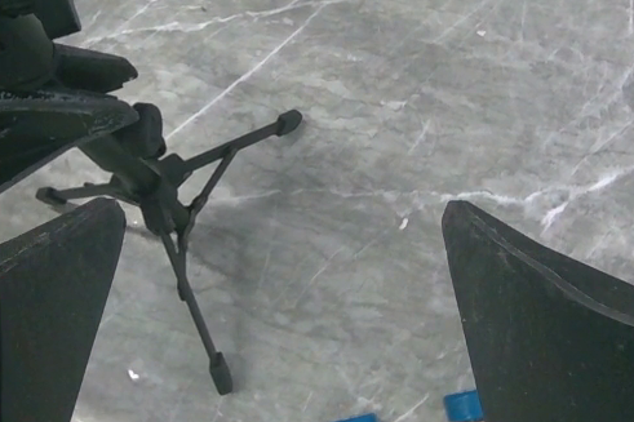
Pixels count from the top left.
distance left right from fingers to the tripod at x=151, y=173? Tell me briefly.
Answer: Best guess: 6.4 centimetres to the left.
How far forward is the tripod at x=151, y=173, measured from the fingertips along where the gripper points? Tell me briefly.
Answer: 7.5 centimetres in the pointing direction.
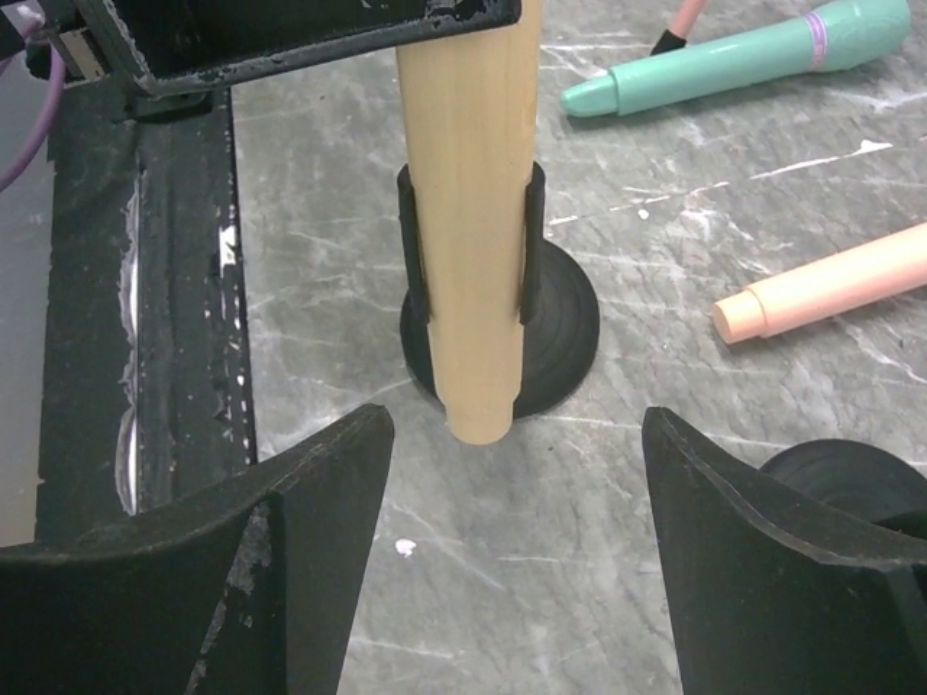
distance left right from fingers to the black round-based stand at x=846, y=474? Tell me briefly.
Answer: Best guess: 16.4 centimetres to the right.
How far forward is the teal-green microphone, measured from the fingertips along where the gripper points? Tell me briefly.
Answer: 33.4 centimetres in the pointing direction.
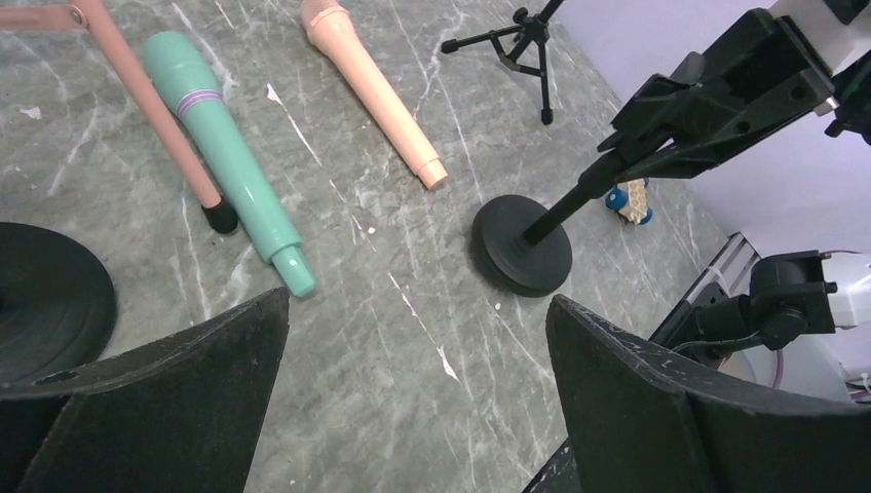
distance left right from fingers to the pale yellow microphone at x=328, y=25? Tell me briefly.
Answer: Best guess: 10.5 centimetres to the left.
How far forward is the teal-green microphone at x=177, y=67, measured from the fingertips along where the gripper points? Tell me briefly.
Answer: 23.7 centimetres in the pointing direction.
